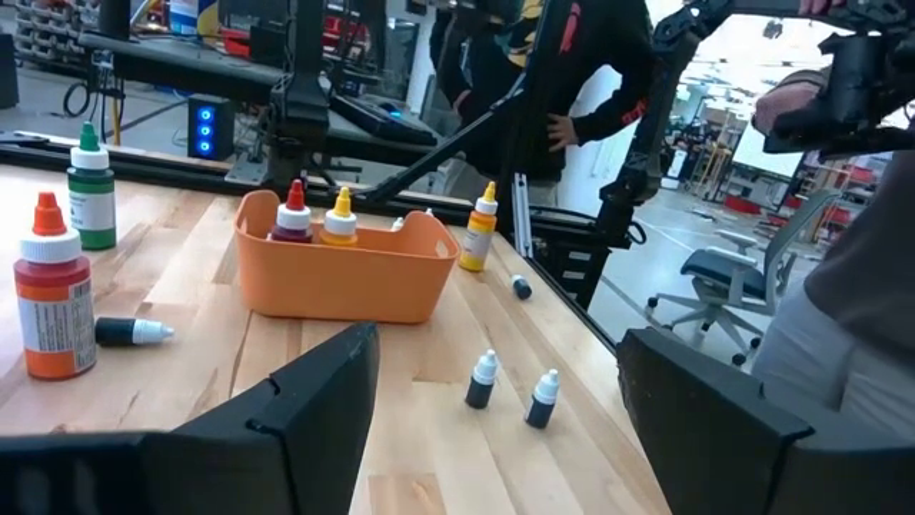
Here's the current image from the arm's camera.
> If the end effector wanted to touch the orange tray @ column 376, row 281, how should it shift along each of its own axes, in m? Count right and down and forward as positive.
(-0.09, 0.11, 0.30)
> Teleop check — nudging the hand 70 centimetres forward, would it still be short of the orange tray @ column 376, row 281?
nope
